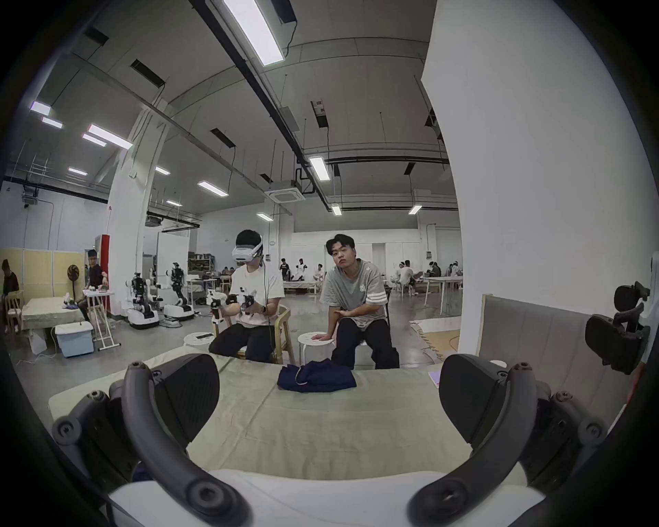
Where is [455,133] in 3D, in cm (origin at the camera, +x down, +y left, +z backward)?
(-102.4, -99.1, -109.5)

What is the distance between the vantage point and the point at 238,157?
20.215ft

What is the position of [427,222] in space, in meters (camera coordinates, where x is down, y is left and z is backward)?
(-1.988, -4.672, -8.431)

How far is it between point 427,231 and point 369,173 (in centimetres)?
383.5

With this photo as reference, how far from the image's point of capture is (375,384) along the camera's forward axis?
2.553ft

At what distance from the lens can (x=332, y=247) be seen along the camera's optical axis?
55.10 inches

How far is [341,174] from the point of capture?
808.3cm

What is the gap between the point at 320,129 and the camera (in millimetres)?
5105

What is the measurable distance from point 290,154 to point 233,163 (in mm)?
2377

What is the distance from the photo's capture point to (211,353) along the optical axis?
1.061m

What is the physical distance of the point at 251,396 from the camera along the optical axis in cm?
66.4

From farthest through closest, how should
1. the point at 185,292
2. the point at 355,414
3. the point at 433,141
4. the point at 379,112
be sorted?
the point at 433,141 > the point at 379,112 > the point at 185,292 > the point at 355,414

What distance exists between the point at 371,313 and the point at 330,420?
0.955 meters

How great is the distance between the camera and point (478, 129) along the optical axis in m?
0.804

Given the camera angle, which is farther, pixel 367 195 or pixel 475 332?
pixel 367 195

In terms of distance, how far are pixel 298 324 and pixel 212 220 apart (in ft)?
30.265

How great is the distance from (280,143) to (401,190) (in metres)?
6.280

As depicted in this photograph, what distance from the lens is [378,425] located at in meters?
0.499

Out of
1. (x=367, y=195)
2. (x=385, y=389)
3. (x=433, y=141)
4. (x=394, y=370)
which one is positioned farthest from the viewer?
(x=367, y=195)

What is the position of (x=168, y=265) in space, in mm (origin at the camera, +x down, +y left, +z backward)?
(23, 4123, -3866)

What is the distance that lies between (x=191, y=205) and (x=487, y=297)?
1280.9cm

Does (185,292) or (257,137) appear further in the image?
(257,137)
